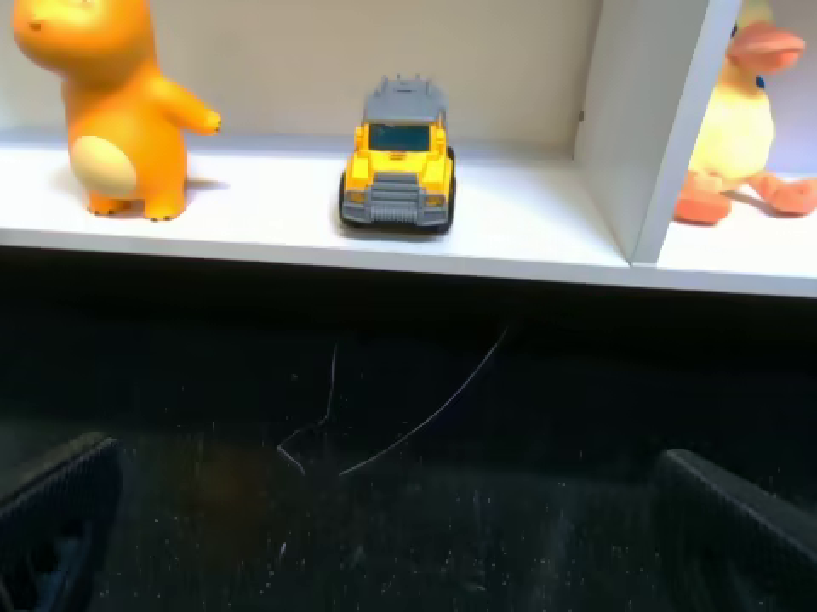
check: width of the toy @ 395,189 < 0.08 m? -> yes
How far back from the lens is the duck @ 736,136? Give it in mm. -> about 314 mm
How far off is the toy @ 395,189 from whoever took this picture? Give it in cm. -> about 28.6 cm
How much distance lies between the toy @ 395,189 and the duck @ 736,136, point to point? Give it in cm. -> about 20.3 cm
